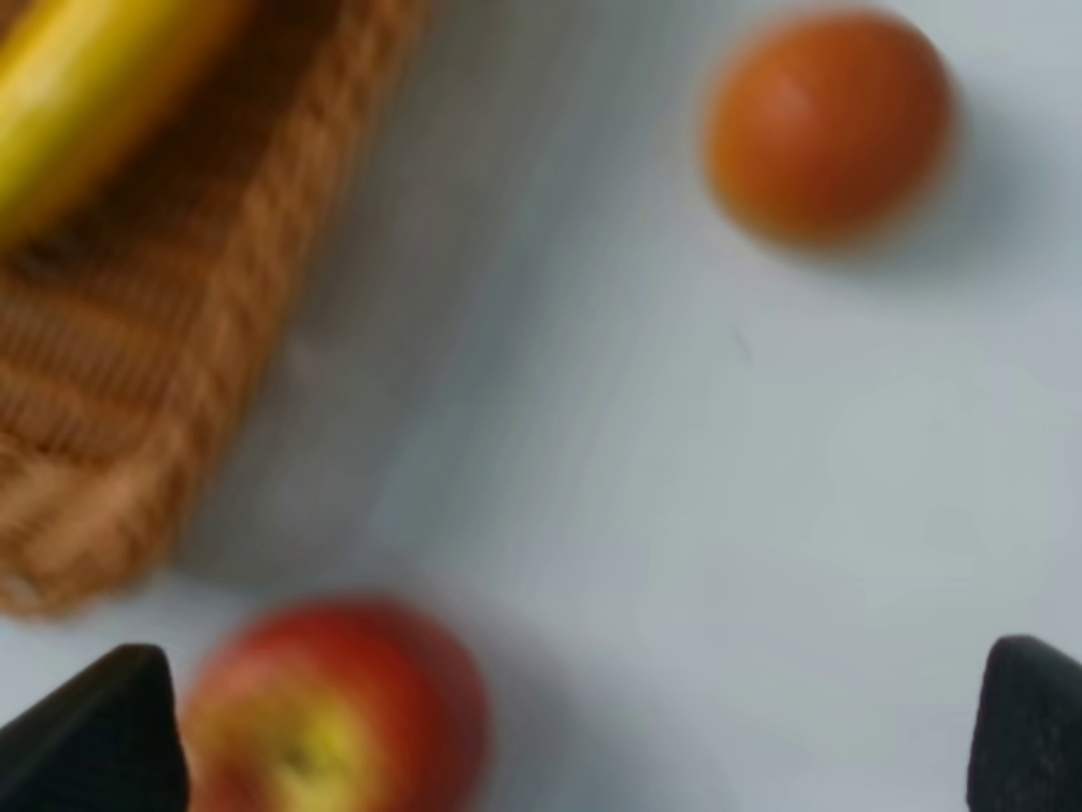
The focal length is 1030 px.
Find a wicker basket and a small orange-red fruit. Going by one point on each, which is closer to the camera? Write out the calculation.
Wicker basket: pixel (168, 373), depth ≈ 30.9 cm
Small orange-red fruit: pixel (827, 120), depth ≈ 26.6 cm
Depths: 26.6 < 30.9
Closer to the camera: small orange-red fruit
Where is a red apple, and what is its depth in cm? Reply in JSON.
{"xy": [328, 711], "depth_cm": 24.9}
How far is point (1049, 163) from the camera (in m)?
0.31
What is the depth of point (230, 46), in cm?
30.5
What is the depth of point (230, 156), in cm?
31.2
